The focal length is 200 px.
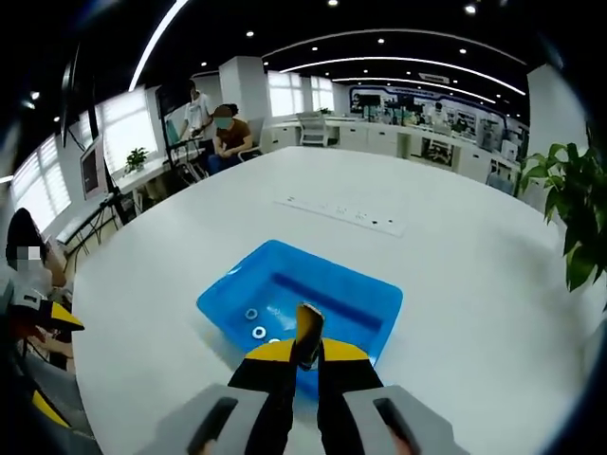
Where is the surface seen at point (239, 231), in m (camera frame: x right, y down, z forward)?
(-0.125, -0.015, 0.362)

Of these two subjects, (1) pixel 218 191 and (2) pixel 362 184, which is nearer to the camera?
(2) pixel 362 184

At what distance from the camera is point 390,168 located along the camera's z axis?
0.613 meters

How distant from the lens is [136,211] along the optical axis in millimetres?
1311

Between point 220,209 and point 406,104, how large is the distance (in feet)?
13.578

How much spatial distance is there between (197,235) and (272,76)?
4800 mm

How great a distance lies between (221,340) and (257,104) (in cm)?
422.1

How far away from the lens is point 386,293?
17.6 cm

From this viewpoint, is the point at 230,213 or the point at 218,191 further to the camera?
the point at 218,191

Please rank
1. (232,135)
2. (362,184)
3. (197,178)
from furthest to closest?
(197,178), (232,135), (362,184)

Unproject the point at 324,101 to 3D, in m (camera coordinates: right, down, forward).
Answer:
(0.515, -3.834, 4.618)

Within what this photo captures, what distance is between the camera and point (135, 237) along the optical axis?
0.390 m

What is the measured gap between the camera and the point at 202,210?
45.5 cm

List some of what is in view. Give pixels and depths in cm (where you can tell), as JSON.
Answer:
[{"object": "blue container", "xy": [229, 297], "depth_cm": 20.4}, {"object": "tweezers", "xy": [305, 332]}]

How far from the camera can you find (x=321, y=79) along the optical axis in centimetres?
418.6

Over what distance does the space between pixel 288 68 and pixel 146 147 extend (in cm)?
356.1

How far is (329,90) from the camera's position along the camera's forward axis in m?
4.564

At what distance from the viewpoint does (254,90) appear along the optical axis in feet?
9.989
